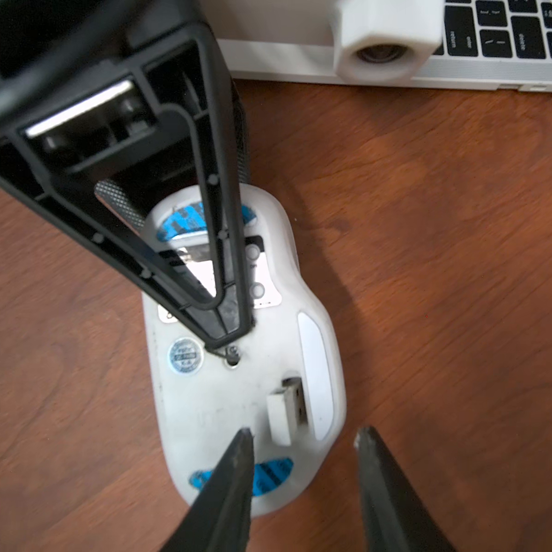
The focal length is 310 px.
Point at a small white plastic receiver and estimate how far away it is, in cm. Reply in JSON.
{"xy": [280, 393], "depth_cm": 9.6}
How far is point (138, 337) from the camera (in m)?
0.14
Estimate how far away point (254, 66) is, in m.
0.16
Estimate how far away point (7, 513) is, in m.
0.12
